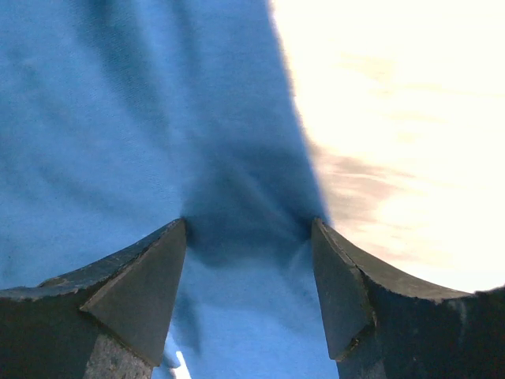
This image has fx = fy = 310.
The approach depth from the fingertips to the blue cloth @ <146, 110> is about 31 mm.
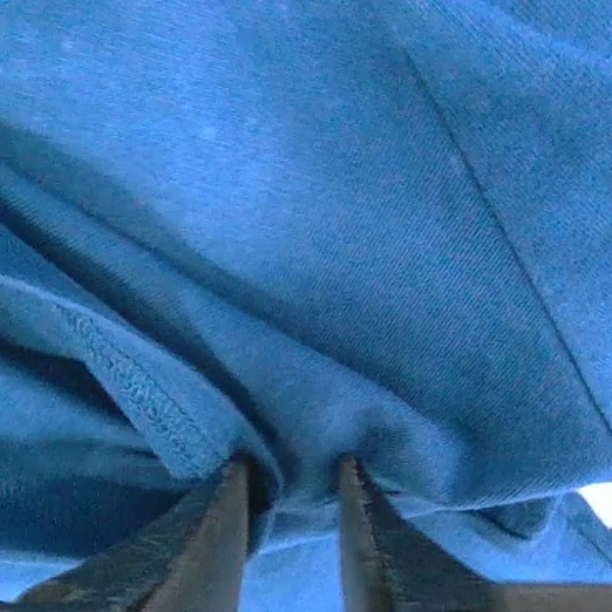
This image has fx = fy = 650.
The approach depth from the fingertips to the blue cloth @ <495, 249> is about 15 mm.
